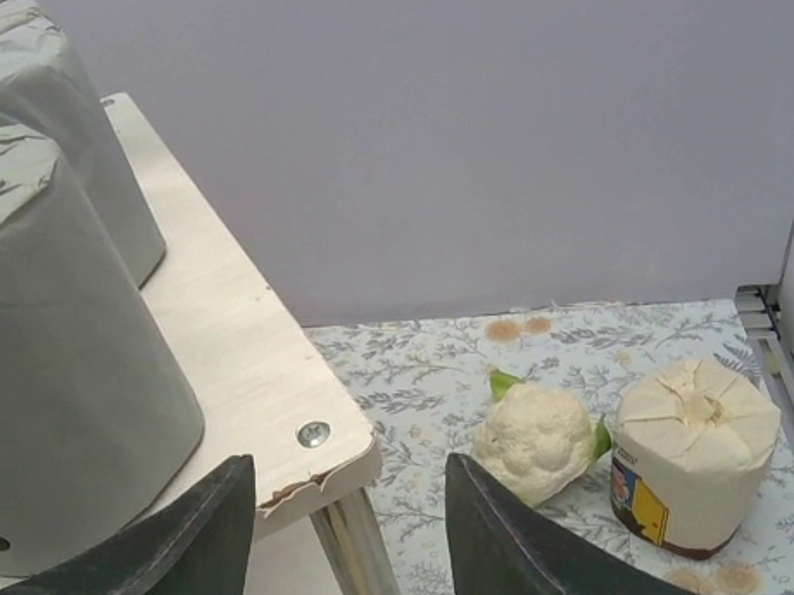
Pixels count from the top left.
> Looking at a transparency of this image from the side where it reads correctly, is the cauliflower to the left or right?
right
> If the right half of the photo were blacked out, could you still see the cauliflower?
no
